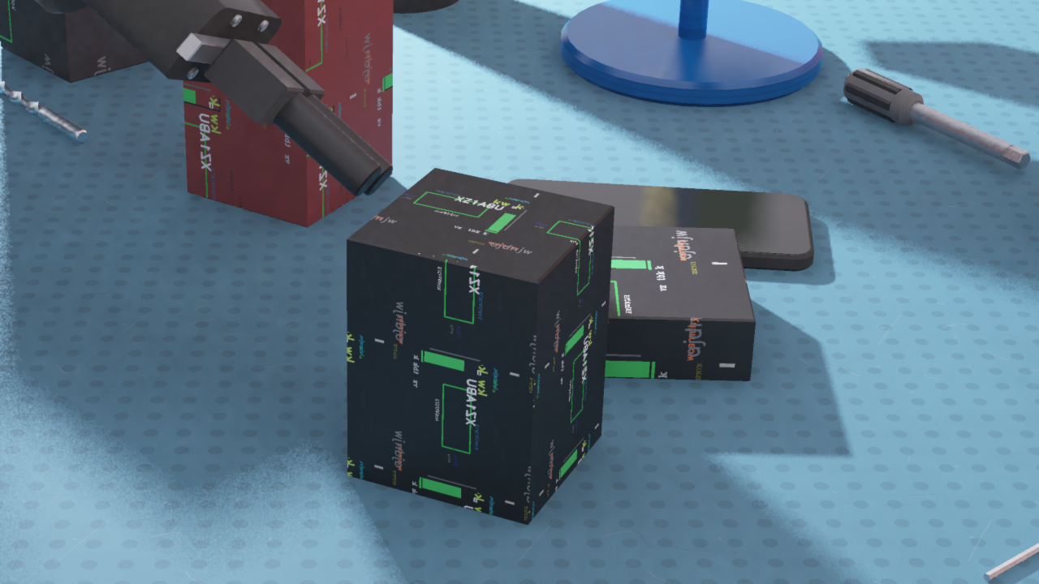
**What's the front-to-back distance from the box at pixel <477, 341> to the spot at <803, 205>, relative to the camera? Use cm. A rough figure will do. Write numbers in words.**
Twenty-six centimetres.

**If I drew a straight line from the spot at <392, 418> to the spot at <423, 341>, how long would it be? Use cm. A rough figure will do. Write numbers in words.**
Four centimetres.

**How far away from the viewer does the screwdriver at pixel <913, 110> sit? Use cm. A rough figure will do. Write numbers in words.**
One hundred eleven centimetres.

